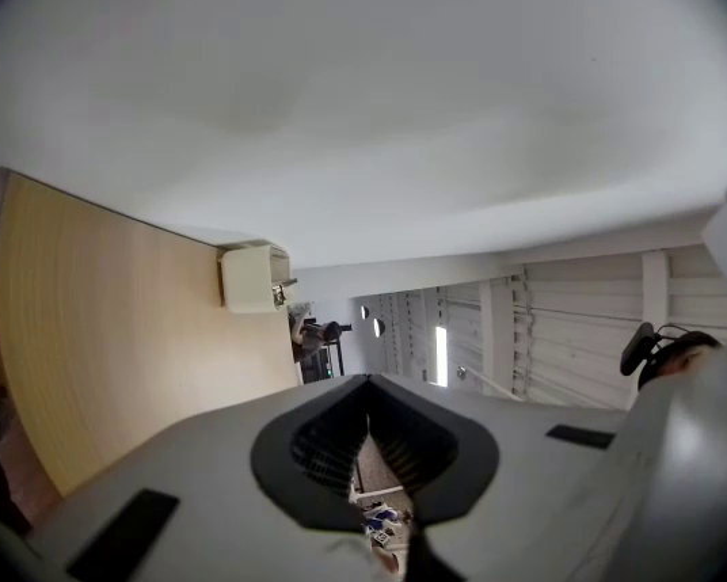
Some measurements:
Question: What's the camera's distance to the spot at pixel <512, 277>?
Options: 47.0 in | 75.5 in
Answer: 75.5 in

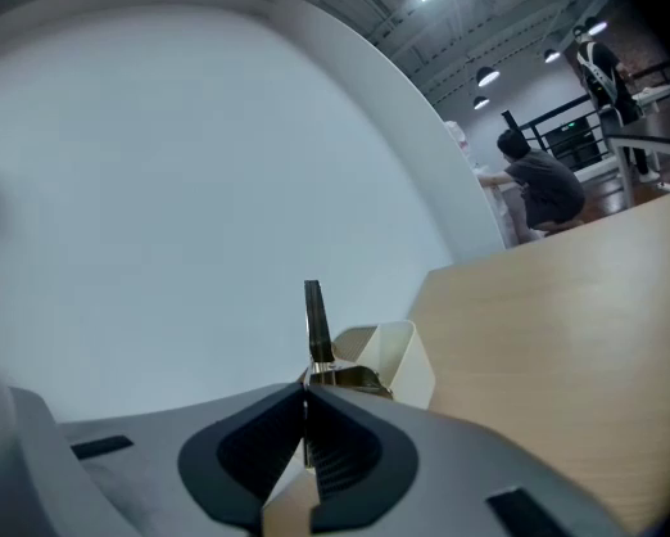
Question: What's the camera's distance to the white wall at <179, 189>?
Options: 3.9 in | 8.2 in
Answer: 8.2 in

